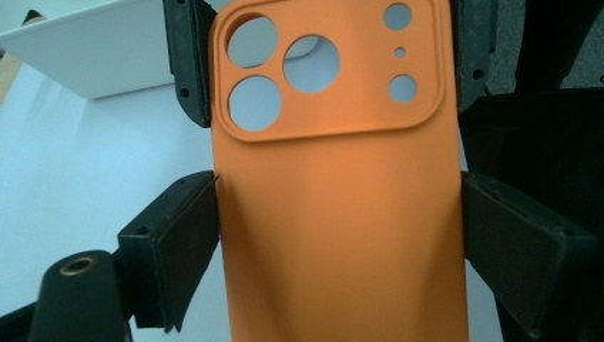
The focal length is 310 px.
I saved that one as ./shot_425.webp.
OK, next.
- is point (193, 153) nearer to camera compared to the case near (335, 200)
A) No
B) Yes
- A
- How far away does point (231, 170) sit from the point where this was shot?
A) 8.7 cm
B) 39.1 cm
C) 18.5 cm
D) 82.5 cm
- A
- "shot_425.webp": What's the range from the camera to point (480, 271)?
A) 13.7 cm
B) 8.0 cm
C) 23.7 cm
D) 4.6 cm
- B
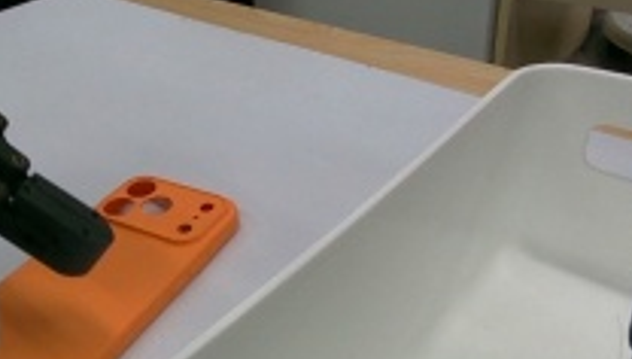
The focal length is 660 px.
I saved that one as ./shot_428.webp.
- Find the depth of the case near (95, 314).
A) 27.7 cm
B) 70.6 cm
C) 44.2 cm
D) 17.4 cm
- A
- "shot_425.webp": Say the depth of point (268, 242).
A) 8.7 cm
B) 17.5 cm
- A
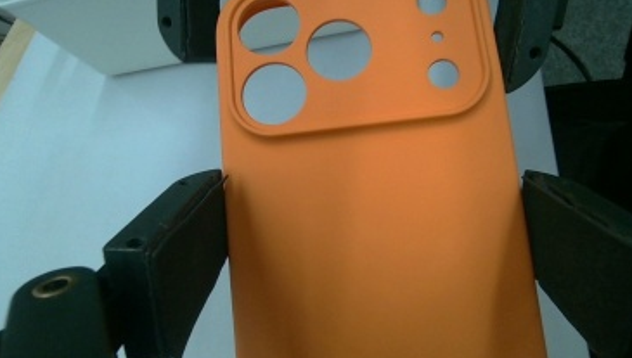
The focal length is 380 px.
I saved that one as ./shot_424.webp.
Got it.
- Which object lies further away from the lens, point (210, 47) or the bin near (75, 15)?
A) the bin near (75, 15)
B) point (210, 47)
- A
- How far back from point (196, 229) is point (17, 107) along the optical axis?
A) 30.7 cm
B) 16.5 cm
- A
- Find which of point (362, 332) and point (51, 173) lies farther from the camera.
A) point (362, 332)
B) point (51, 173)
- B
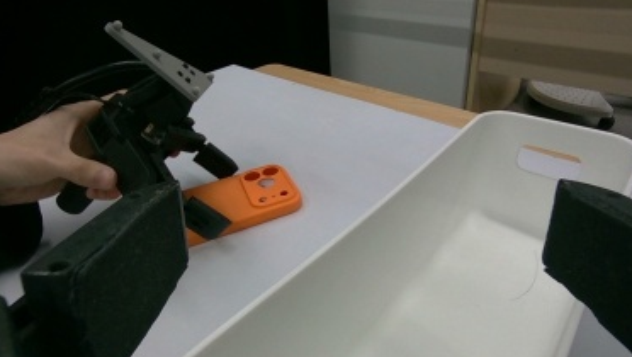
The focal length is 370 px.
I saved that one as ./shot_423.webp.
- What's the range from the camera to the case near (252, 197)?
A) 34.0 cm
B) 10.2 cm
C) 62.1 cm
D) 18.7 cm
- A
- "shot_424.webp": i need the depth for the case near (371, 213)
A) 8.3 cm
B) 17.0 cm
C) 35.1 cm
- A
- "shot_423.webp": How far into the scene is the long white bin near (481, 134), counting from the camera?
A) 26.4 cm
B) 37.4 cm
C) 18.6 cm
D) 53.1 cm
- A
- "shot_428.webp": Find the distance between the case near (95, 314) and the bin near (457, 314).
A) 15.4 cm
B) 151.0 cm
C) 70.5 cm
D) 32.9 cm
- A
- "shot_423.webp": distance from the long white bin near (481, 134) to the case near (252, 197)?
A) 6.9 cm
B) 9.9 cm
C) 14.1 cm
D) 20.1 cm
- D
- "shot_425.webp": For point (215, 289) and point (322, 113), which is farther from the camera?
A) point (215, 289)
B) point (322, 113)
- A
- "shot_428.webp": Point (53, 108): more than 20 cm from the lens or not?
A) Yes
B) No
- A
